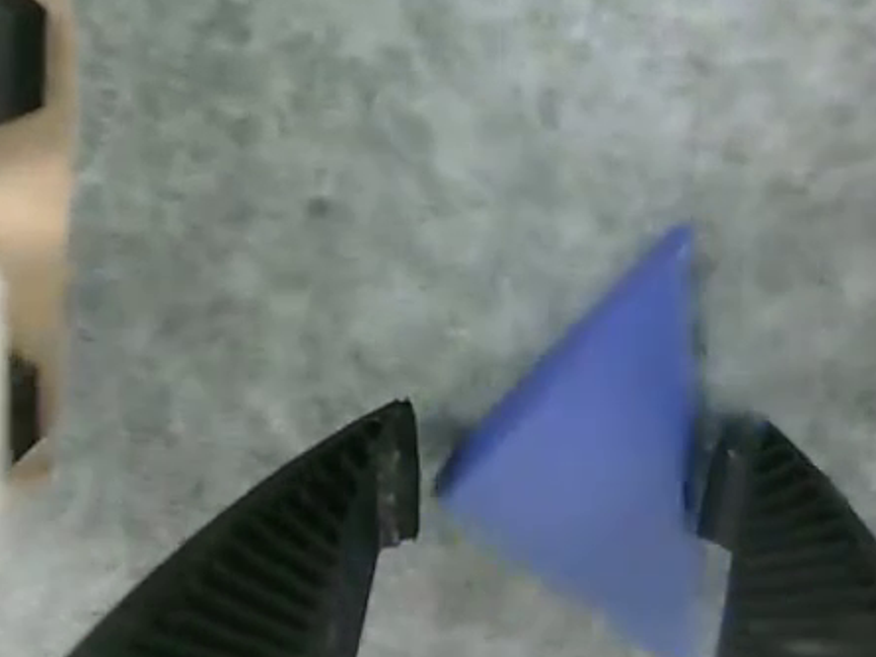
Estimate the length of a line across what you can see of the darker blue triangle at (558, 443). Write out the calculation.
True size ≈ 3.3 cm
Endpoints: (459, 441), (702, 448)
Size in the image = √((702 − 459)² + (448 − 441)²) = 243 px
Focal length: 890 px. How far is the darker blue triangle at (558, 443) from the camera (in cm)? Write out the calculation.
Distance from the camera = focal length × true size / size in the image = 890 × 3.3 / 243 = 12.1 cm
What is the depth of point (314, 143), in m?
0.11
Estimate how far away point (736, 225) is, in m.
0.11
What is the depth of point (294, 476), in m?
0.11
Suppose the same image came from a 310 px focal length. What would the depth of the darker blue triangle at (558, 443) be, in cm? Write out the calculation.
Distance from the camera = focal length × true size / size in the image = 310 × 3.3 / 243 = 4.2 cm
